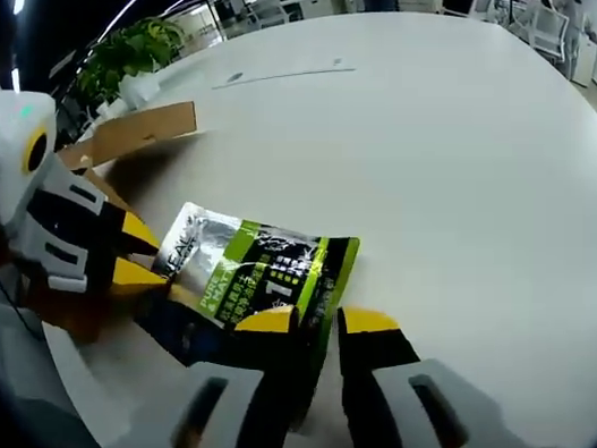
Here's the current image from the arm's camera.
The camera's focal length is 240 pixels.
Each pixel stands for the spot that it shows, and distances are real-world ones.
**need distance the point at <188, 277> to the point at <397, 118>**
9.1 inches

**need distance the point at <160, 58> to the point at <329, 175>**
29.0 inches

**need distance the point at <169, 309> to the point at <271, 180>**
5.3 inches

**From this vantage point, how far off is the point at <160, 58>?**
20.4 inches

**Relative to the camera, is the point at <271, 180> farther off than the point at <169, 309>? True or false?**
true

